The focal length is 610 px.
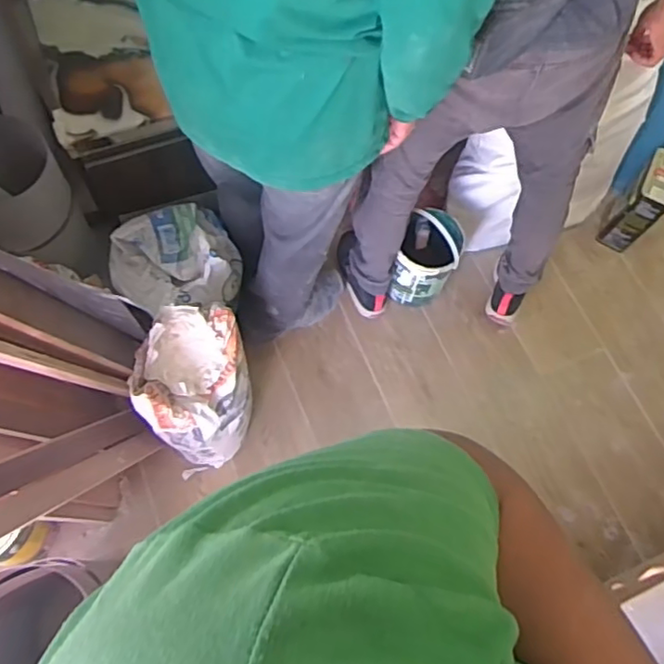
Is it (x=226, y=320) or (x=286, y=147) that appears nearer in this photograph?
(x=286, y=147)

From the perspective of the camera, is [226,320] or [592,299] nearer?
[226,320]

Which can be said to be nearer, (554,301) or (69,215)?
(69,215)

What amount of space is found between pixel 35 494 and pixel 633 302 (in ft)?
4.950

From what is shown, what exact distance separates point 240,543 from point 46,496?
3.141 ft

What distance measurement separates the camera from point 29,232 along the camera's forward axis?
47.72 inches

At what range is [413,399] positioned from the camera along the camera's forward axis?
154.7 centimetres

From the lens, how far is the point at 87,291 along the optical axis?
879 mm

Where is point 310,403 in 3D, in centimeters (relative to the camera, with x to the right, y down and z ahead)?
(-5.4, 17.5, 150.5)

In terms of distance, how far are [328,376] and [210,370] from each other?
433mm

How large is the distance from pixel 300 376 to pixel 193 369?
415 mm

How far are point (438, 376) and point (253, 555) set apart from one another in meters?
1.404

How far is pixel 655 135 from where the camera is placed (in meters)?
1.567

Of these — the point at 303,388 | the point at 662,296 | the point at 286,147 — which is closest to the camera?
the point at 286,147

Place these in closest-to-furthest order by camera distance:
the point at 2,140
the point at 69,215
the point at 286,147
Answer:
the point at 286,147, the point at 2,140, the point at 69,215

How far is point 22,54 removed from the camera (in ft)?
4.066

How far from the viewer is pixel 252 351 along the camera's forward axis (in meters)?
1.557

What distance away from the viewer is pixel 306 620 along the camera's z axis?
17.5 centimetres

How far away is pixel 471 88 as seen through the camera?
938mm

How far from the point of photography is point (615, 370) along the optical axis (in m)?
1.566

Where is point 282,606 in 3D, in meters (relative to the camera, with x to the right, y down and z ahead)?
(-0.014, 0.077, 0.174)

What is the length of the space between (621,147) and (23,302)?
4.542 feet

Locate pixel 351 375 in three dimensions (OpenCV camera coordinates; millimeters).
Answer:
(47, 107, 1538)
